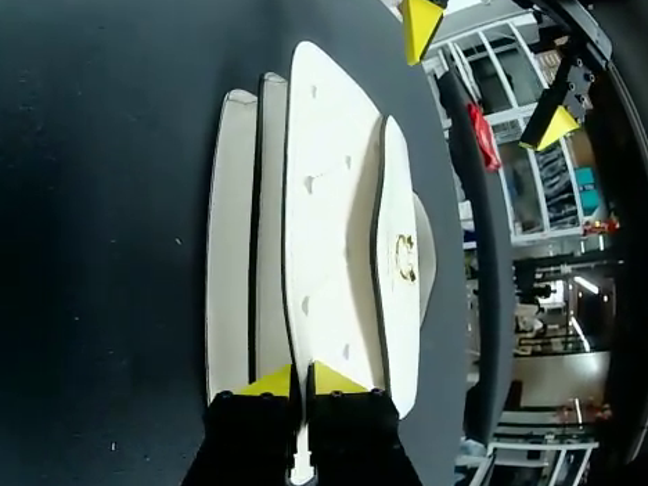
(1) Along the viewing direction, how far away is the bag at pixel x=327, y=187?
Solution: Maybe 12.1 cm.
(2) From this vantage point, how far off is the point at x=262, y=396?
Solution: Around 7.5 cm.
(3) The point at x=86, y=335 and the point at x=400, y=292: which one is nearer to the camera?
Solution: The point at x=86, y=335.
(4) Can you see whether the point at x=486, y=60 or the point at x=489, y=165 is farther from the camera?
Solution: The point at x=486, y=60 sits farther back.
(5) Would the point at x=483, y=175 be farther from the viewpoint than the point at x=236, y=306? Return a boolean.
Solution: true
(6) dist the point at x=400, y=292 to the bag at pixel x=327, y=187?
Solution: I'd say 7.0 cm.
